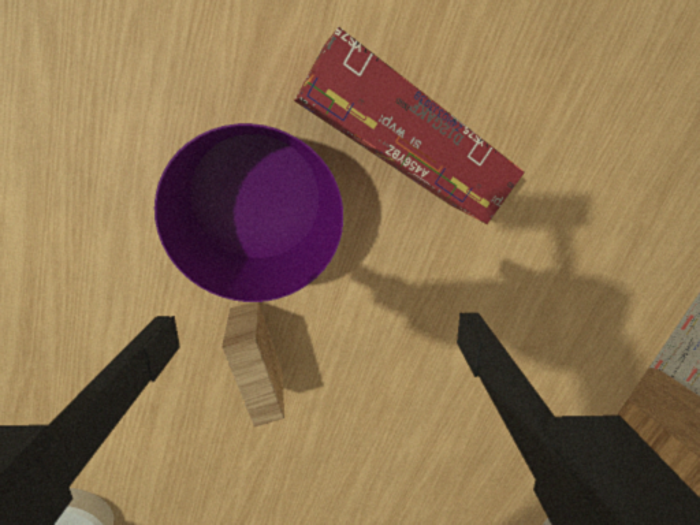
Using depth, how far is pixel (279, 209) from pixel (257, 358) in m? 0.11
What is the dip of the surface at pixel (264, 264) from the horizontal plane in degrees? 76
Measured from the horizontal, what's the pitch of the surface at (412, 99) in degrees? 0
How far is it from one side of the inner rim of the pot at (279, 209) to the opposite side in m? 0.11
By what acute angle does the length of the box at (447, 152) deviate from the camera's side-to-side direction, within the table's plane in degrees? 33
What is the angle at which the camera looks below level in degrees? 66
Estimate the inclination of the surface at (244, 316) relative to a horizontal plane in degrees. 90
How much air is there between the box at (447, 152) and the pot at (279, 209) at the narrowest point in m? 0.02
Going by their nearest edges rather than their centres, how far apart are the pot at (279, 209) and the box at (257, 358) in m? 0.03
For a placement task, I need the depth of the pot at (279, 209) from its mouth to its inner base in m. 0.06
